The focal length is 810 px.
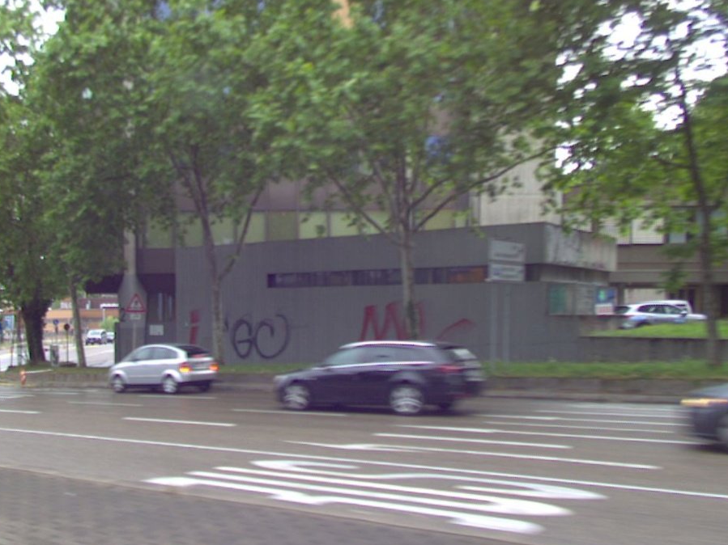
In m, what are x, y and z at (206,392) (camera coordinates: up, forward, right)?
(-3.79, 25.69, -5.13)

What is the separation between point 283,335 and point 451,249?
27.2 ft

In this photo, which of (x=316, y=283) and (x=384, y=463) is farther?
(x=316, y=283)

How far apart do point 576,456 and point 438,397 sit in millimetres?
5651

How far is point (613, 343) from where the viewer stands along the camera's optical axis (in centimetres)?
2672

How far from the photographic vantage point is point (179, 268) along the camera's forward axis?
37.1m

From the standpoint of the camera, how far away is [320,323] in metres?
32.8

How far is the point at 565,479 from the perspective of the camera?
27.0 ft

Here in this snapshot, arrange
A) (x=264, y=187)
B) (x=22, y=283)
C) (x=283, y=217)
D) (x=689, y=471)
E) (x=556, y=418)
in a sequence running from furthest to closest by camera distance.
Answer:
(x=283, y=217) → (x=22, y=283) → (x=264, y=187) → (x=556, y=418) → (x=689, y=471)

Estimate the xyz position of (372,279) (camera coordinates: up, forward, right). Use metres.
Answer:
(-0.29, 32.04, 0.30)

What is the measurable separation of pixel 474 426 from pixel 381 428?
158 centimetres

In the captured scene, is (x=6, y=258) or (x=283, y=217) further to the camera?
(x=283, y=217)

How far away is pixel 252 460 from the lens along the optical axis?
31.4 feet

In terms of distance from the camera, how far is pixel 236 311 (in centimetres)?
3527

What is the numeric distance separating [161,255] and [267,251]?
335 inches

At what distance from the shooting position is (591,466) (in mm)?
9186

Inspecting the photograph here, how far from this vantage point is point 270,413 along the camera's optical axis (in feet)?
56.8

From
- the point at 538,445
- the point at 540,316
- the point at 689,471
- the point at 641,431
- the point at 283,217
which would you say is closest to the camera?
the point at 689,471

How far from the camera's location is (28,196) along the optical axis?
1376 inches

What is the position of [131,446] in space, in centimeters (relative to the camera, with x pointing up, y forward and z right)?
(-239, 1101, -328)

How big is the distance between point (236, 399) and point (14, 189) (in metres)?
15.5

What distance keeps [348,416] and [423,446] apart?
5.63 meters
